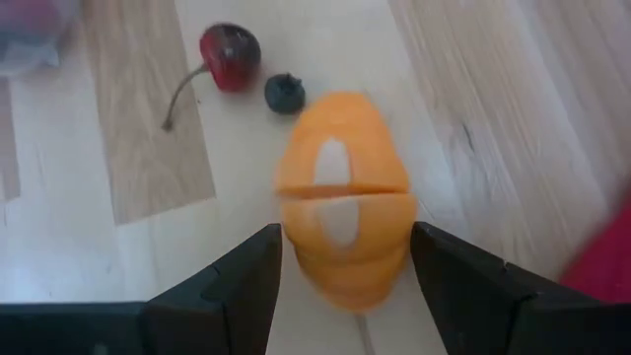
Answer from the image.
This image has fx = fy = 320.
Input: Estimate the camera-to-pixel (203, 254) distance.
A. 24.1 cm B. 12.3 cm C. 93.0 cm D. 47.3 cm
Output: B.
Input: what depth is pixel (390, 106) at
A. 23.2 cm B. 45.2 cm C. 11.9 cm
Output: C.
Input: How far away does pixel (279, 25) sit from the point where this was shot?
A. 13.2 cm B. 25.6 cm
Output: A.
